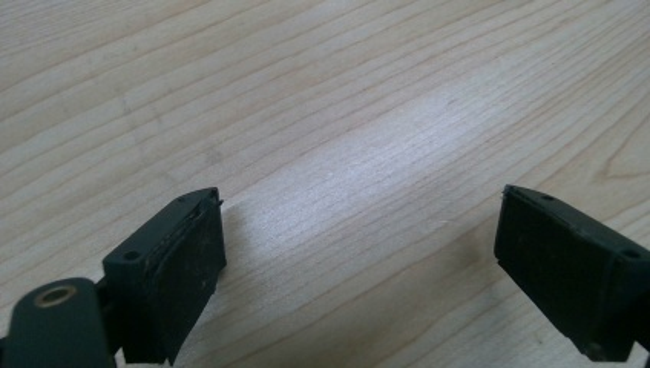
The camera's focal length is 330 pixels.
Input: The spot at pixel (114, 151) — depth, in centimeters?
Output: about 11.3 cm
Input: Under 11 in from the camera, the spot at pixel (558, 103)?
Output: yes
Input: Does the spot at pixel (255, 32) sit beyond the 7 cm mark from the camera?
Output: yes
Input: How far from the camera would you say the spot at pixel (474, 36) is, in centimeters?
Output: about 13.0 cm
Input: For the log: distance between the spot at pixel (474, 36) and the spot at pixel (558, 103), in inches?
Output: about 1.6 in
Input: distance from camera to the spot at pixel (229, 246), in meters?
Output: about 0.106 m
